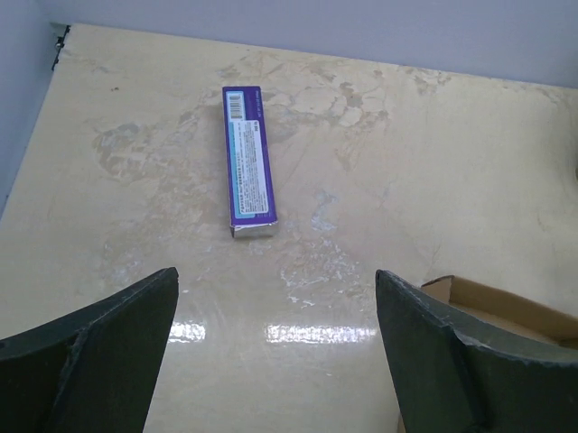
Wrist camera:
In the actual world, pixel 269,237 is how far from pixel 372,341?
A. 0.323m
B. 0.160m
B

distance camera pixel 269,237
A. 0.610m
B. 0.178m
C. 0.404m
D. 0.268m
C

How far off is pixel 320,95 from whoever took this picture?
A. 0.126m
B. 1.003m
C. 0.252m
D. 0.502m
D

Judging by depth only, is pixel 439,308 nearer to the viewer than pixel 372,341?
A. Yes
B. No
A

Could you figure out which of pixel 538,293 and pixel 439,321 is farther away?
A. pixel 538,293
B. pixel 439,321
A

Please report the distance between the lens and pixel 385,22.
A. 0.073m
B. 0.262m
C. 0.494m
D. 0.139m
C

